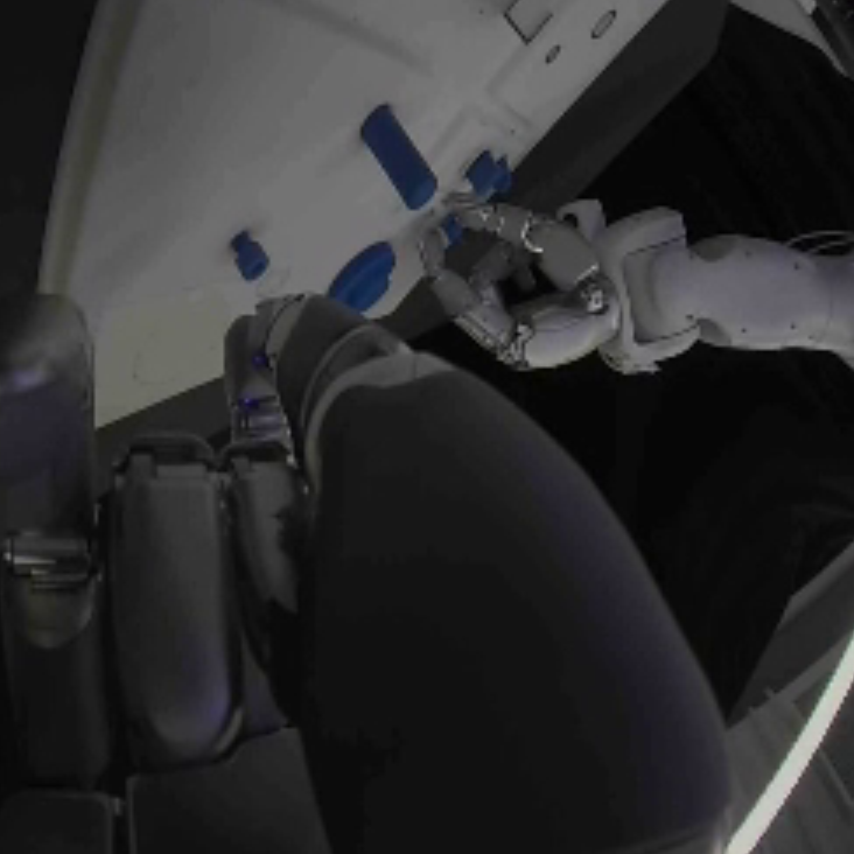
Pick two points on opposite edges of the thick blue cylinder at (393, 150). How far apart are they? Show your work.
Actual span ≈ 3.8 cm
Endpoints: (371, 116), (427, 201)
Span in the image = sqrt((427 - 371)^2 + (201 - 116)^2) = 102 px
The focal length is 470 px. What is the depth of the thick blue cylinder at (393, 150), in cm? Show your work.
Depth = focal length * actual span / span in the image = 470 * 3.8 / 102 = 17.5 cm
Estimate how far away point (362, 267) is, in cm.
32.2
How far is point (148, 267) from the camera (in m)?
0.16
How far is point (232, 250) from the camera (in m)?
0.19
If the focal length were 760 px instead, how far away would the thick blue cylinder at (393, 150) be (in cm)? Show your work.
Depth = focal length * actual span / span in the image = 760 * 3.8 / 102 = 28.3 cm
